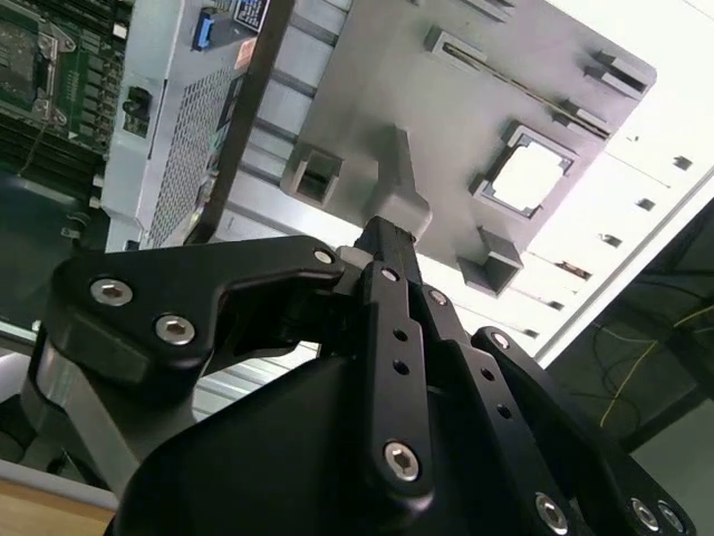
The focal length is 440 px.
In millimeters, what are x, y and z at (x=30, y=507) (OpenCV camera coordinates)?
(-644, 480, 868)

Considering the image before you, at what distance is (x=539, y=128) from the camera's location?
0.335m

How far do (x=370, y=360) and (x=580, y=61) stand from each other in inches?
12.63

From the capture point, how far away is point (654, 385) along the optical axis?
159.6 cm

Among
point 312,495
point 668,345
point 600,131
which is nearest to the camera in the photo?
point 312,495

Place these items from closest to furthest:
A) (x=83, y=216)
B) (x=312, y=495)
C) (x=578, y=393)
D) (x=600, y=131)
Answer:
(x=312, y=495), (x=600, y=131), (x=83, y=216), (x=578, y=393)

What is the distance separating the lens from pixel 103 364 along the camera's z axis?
0.219ft

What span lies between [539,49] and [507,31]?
0.027 meters

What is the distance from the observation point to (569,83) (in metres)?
0.317

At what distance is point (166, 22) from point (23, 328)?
193mm

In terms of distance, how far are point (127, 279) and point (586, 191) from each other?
0.378 meters

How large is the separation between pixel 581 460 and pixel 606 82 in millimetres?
290

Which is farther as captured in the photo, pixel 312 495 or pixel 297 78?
pixel 297 78

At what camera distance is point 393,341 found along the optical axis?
90 millimetres

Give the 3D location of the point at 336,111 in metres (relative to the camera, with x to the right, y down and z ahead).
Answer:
(-0.014, -0.118, 0.335)

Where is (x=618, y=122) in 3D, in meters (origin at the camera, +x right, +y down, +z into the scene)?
(0.198, -0.108, 0.329)

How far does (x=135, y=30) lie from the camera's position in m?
0.163

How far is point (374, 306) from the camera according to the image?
99 millimetres

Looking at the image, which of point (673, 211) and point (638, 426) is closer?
point (673, 211)

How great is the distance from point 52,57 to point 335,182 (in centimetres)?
21.6

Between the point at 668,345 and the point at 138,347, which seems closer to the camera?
the point at 138,347

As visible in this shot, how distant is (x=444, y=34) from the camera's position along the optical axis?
0.930ft

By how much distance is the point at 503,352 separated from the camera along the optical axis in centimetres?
11.1
